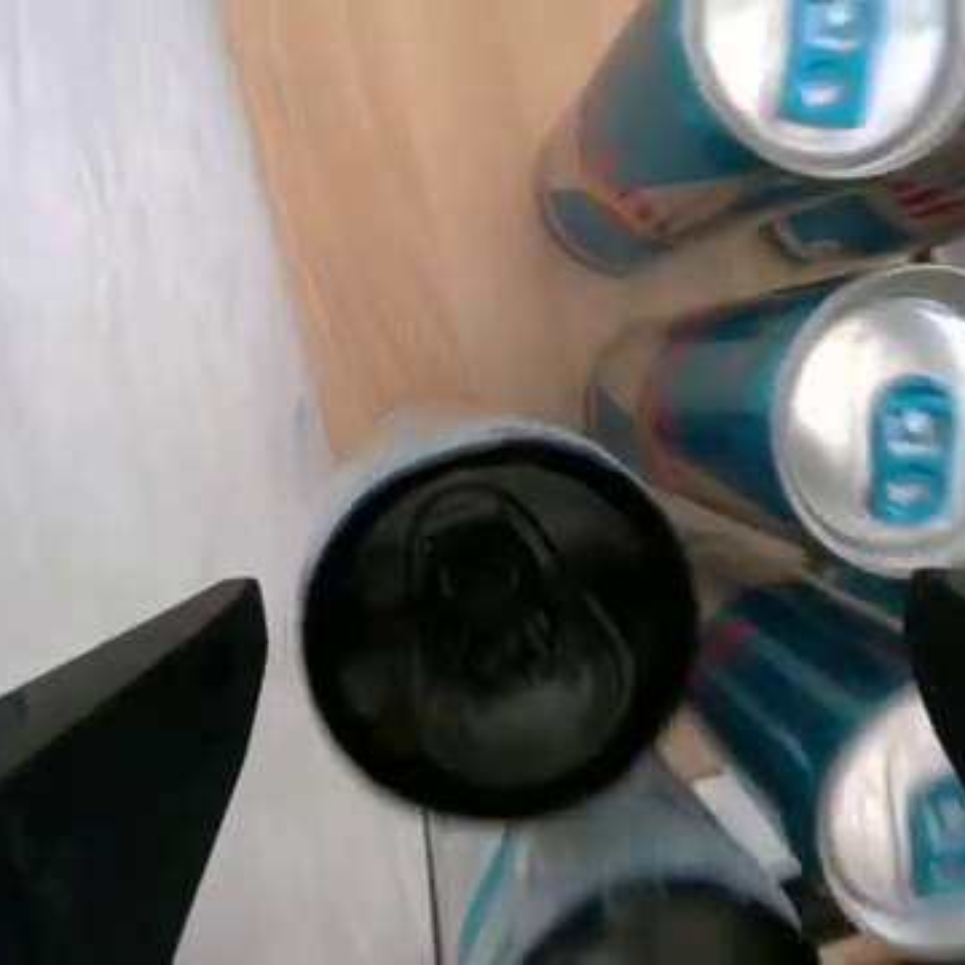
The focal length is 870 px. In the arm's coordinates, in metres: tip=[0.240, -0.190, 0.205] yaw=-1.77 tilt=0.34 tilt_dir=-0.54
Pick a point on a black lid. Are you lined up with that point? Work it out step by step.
Black lid: at (499, 623)
Going straight down, the gripper lands at: (563, 610)
Offset right in the picture ≈ -0.009 m
Offset up in the picture ≈ -0.002 m
Picture right, in the arm's axes = (cos(yaw), sin(yaw)) = (cos(-1.77), sin(-1.77)) = (-0.198, -0.980)
Picture up, in the arm's axes = (-sin(yaw), cos(yaw)) = (0.980, -0.198)
Move = offset right × picture right + offset up × picture up = -0.009 × (-0.198, -0.980) + (-0.002) × (0.980, -0.198) = (0.000, 0.009) m
Goal = tip + move = (0.240, -0.190) + (0.000, 0.009) = (0.240, -0.181) m
Length of the move = √(0.000² + 0.009²) = 0.009 m
Lined up (within 0.02 m)? 0.009 < 0.02, so yes
